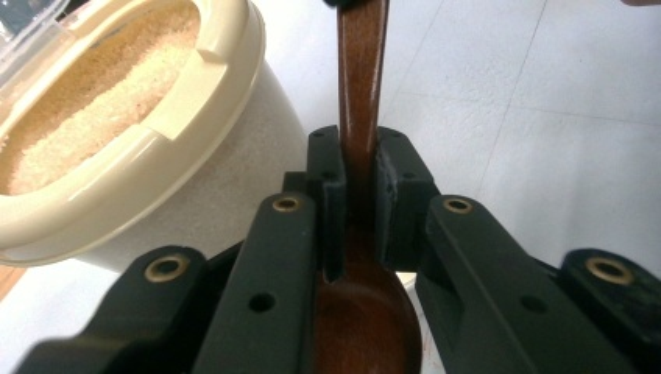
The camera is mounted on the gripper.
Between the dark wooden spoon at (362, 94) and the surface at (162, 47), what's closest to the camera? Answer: dark wooden spoon at (362, 94)
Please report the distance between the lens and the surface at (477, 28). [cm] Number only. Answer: 31.0
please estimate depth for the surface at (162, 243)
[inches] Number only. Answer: 6.9
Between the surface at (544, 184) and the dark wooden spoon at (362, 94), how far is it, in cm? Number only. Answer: 18.9
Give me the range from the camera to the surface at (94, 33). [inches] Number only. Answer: 8.8
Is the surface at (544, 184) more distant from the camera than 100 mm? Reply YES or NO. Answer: YES
